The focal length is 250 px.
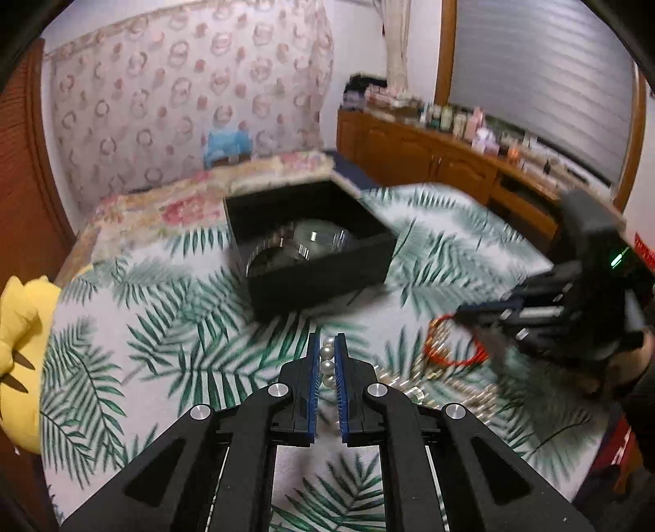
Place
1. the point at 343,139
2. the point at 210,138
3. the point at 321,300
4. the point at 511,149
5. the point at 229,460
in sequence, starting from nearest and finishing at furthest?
1. the point at 229,460
2. the point at 321,300
3. the point at 511,149
4. the point at 210,138
5. the point at 343,139

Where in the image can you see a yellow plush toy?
(21, 327)

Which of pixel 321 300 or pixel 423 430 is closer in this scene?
pixel 423 430

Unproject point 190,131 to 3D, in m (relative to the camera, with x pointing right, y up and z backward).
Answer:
(-1.036, 1.117, -1.457)

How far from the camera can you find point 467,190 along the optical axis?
3.832 ft

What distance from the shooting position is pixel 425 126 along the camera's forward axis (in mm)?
1402

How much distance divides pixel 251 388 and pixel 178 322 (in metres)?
0.09

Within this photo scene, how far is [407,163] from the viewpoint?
1.49 meters

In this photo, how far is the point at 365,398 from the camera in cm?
7.6

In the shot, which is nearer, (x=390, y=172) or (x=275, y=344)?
(x=275, y=344)

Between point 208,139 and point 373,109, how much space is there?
4.236 ft

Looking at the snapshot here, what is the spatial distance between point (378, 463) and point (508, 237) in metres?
0.38

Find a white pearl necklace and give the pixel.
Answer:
(326,365)

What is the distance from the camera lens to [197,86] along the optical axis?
125.2 centimetres

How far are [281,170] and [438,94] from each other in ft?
4.57

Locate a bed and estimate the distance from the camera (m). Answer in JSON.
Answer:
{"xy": [164, 205], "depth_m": 0.948}

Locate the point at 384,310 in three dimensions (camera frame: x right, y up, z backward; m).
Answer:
(0.051, -0.028, -0.219)

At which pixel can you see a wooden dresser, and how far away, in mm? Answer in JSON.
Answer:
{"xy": [450, 164], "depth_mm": 1201}

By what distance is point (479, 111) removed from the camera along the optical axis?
3.476 feet

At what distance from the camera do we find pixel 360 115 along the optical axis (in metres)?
1.69

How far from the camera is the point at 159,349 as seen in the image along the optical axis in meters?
0.17
